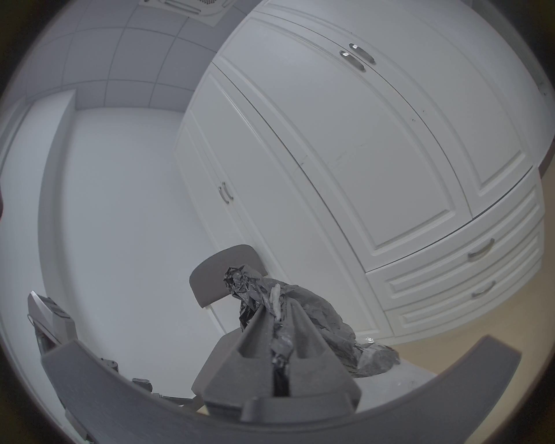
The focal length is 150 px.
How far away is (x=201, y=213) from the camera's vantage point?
3.200ft

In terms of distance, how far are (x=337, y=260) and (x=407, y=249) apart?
0.788 feet

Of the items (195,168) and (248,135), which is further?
(195,168)

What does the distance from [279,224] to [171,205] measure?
0.999m

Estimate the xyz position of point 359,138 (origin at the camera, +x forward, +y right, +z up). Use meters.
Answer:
(0.377, 0.246, 0.250)

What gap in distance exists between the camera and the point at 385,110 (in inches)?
12.14

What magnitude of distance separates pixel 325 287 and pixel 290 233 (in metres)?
0.267

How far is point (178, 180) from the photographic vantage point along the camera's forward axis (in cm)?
113.2

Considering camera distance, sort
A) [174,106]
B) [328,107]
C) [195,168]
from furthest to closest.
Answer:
[174,106], [195,168], [328,107]

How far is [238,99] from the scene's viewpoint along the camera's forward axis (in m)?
0.569

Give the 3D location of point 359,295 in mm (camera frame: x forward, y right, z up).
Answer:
(499, 317, -283)

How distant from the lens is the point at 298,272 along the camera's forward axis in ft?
2.093

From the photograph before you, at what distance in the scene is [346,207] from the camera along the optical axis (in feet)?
1.502

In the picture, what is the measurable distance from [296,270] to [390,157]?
550 mm

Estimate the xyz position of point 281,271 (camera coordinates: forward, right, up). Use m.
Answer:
(0.694, 0.019, -0.233)

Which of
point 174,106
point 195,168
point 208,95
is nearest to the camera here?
point 208,95

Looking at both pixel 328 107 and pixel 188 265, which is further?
pixel 188 265

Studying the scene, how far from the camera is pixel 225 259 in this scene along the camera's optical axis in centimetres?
69.8

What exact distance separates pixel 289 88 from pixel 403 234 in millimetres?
631

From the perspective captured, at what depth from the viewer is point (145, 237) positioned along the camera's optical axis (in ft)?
2.809

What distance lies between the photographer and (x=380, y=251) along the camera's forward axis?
42.6 centimetres

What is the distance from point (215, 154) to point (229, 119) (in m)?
0.206
